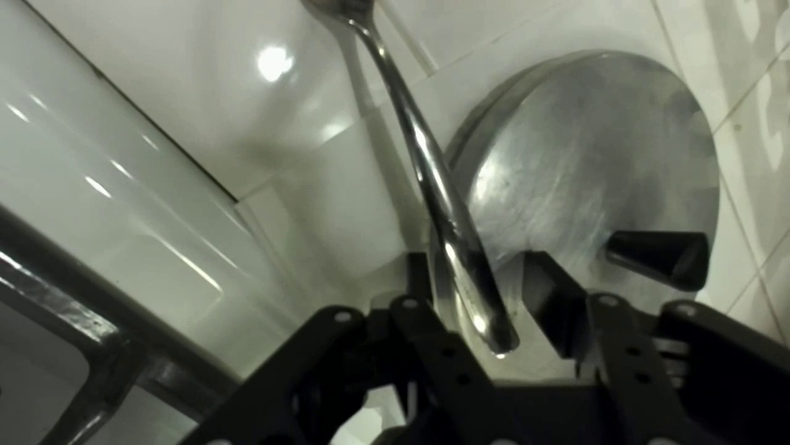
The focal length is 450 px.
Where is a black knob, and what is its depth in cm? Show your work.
Position in the image: (660, 257)
Edge pixels: (656, 280), (657, 231)
Apparent size = sqrt((657 - 656)**2 + (280 - 231)**2) = 49 px
True size ~ 1.9 cm
Depth = focal length * true size / apparent size = 450 * 1.9 / 49 = 17.4 cm
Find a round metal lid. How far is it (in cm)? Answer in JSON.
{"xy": [573, 154], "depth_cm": 17.2}
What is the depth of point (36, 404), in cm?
14.9
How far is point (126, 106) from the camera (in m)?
0.127
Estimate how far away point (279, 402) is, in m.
0.089
